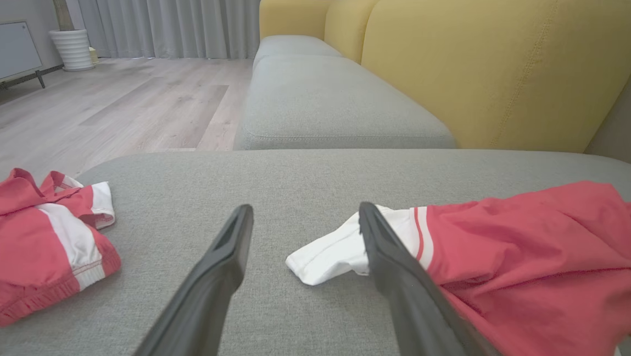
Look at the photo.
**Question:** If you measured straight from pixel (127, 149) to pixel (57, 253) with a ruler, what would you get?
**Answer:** 123.5 centimetres.

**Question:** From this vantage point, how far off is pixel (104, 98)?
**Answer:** 185.5 centimetres.

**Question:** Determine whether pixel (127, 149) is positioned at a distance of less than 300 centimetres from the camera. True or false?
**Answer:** True.

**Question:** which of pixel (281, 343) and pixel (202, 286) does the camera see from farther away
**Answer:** Pixel (281, 343).

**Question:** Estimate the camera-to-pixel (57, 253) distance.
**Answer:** 20.2 centimetres.

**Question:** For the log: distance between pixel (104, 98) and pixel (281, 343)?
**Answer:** 234.8 centimetres.

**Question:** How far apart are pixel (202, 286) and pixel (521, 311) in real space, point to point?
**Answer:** 23.0 centimetres.

